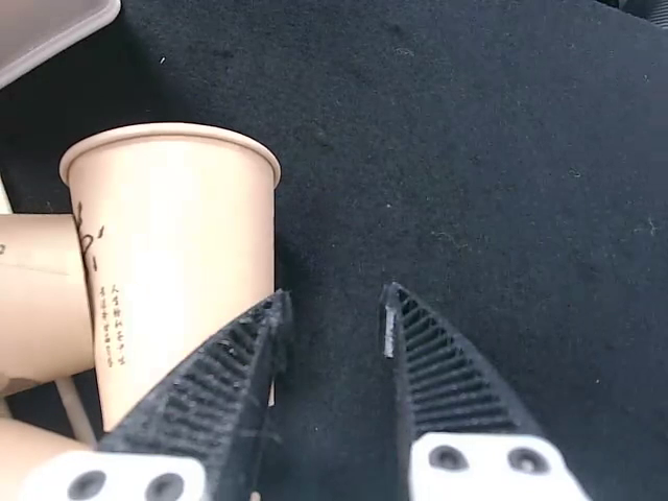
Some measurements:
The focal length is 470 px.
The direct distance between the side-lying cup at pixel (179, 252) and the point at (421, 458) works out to 10 cm.
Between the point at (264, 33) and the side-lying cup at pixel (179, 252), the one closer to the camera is the side-lying cup at pixel (179, 252).
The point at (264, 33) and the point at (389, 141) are 9 cm apart.
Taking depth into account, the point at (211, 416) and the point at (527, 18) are 29 cm apart.
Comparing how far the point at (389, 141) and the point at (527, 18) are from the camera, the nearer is the point at (389, 141).
